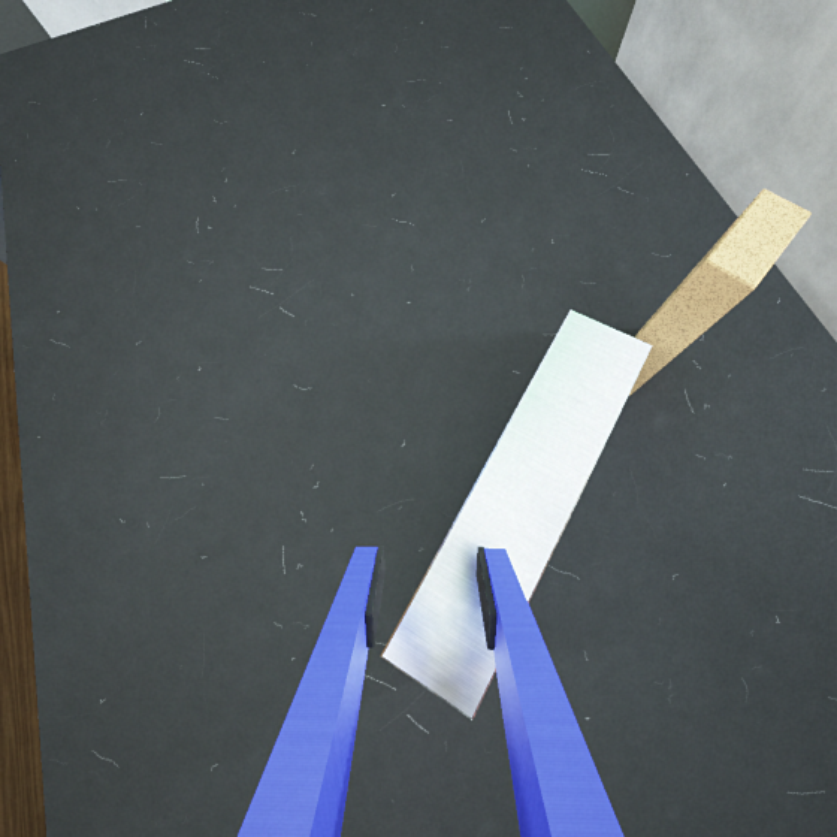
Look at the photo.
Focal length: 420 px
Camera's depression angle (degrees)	72°
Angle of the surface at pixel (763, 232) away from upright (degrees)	90°
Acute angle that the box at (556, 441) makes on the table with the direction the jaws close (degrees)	60°
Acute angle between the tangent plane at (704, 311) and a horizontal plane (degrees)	90°
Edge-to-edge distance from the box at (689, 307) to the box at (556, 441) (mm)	29 mm
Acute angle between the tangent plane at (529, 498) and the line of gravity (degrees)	90°
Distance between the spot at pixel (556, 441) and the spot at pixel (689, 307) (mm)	92 mm
